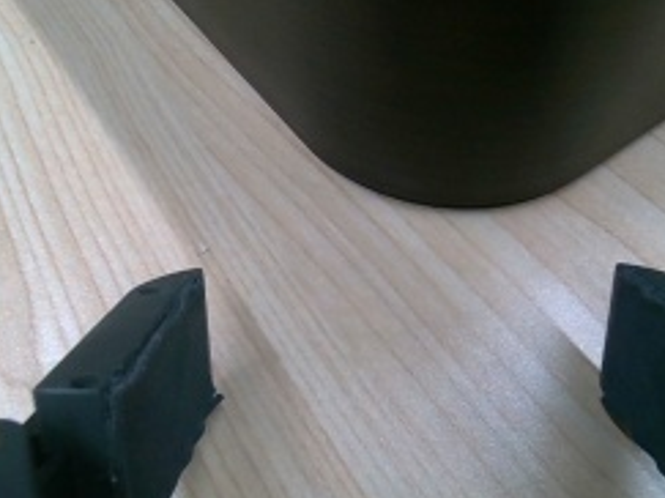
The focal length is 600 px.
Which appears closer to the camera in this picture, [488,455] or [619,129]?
[488,455]

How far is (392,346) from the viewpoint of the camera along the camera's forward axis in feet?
0.352

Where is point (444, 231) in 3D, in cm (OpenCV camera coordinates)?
(2.3, -0.4, 12.0)

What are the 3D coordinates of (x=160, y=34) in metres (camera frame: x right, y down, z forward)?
(-0.044, -0.055, 0.154)

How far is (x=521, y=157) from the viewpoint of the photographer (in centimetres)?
10.8

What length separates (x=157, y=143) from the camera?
0.135m

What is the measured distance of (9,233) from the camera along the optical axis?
12.4 centimetres

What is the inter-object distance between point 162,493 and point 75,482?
0.013 metres

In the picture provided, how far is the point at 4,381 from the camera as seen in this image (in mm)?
107

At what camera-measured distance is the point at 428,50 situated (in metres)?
0.089

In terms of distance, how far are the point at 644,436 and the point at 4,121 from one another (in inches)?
5.67

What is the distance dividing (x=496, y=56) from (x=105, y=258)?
0.082 meters

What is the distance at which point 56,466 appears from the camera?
0.061 meters

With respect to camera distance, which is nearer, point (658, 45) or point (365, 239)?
point (658, 45)

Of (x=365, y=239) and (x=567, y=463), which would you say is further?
(x=365, y=239)

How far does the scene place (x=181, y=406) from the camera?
7.8 cm

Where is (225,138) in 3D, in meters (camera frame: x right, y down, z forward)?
(-0.024, -0.025, 0.135)

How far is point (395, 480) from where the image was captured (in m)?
0.095

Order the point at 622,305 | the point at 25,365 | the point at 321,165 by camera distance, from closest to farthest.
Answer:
the point at 622,305
the point at 25,365
the point at 321,165

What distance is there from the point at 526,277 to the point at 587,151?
0.028 metres

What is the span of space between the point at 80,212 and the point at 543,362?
97 mm

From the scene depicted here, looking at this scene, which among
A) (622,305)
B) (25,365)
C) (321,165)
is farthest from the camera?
(321,165)
